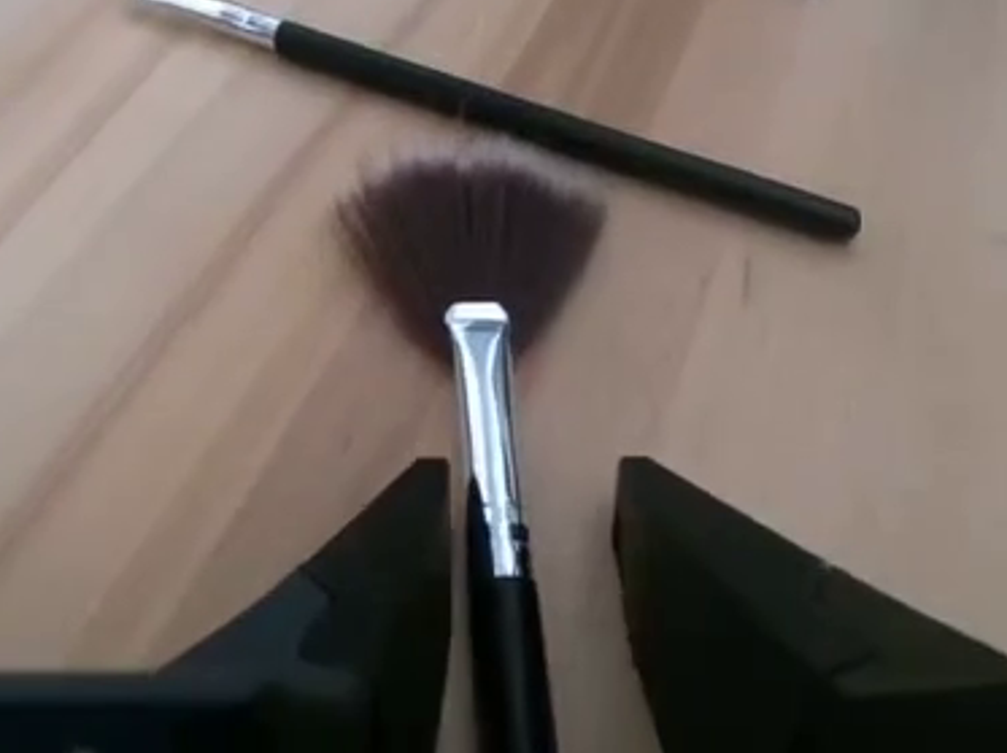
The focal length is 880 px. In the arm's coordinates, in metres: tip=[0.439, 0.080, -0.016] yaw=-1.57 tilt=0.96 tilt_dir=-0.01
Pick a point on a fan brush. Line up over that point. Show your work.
Fan brush: pixel (479, 330)
Spot straight below the gripper: (538, 505)
Gap right in the picture ≈ -0.008 m
Gap up in the picture ≈ 0.015 m
Picture right, in the arm's axes = (cos(yaw), sin(yaw)) = (cos(-1.57), sin(-1.57)) = (0.001, -1.000)
Picture up, in the arm's axes = (-sin(yaw), cos(yaw)) = (1.000, 0.001)
Move = gap right × picture right + gap up × picture up = -0.008 × (0.001, -1.000) + 0.015 × (1.000, 0.001) = (0.015, 0.008) m
Goal = tip + move = (0.439, 0.080) + (0.015, 0.008) = (0.454, 0.088) m
Length of the move = √(0.015² + 0.008²) = 0.017 m
Lined up to begin with (within 0.02 m)? 0.017 < 0.02, so yes
